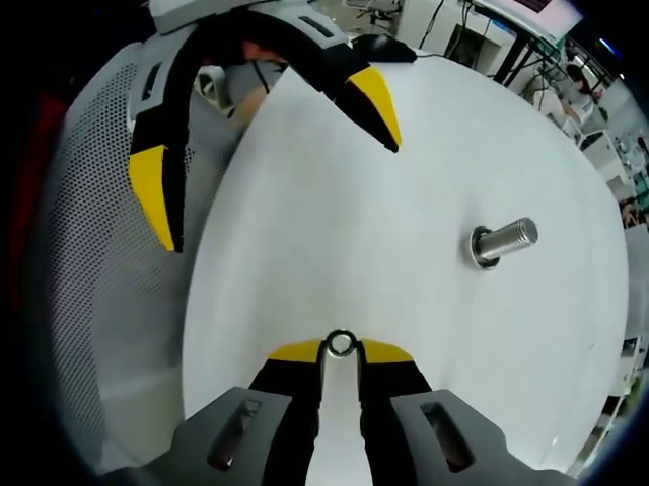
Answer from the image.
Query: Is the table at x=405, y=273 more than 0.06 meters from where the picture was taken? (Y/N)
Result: Y.
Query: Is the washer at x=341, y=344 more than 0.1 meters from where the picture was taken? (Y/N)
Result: Y.
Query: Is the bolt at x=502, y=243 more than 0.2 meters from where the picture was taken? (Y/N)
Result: N.
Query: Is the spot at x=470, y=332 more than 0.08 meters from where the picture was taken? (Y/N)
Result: Y.
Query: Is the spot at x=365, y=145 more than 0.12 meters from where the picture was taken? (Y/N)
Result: Y.
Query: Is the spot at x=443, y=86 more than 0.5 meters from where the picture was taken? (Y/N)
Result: N.
